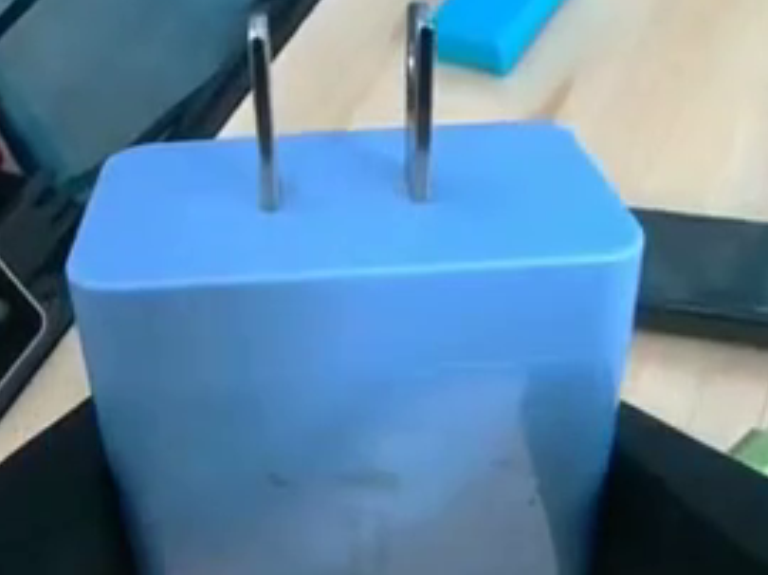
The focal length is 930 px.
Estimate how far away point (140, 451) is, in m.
0.082
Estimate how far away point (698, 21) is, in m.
0.337
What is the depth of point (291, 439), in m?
0.081
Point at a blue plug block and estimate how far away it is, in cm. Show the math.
Position in the image: (339, 399)
Opposite edges: (101, 429), (615, 409)
Span in pixels = √((615 - 101)² + (429 - 409)²) = 514 px
True span ≈ 4.5 cm
Depth = focal length · true span / span in pixels = 930 · 4.5 / 514 = 8.1 cm
